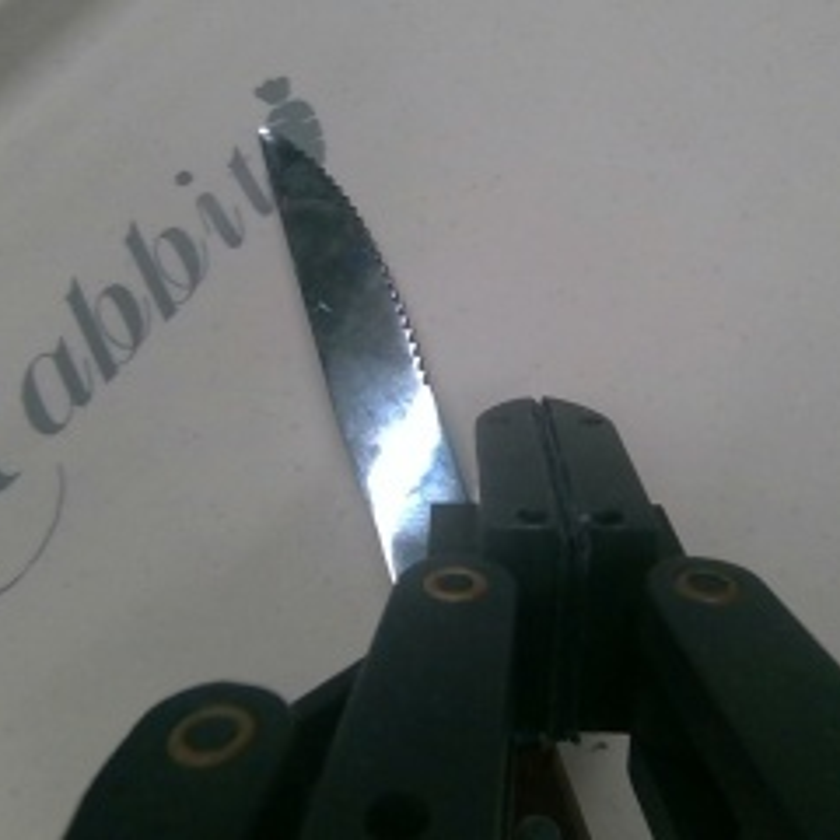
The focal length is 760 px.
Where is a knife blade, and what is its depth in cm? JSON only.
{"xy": [390, 421], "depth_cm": 11.7}
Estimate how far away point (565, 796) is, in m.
0.09
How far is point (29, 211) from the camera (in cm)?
12.8
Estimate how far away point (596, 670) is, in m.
0.07
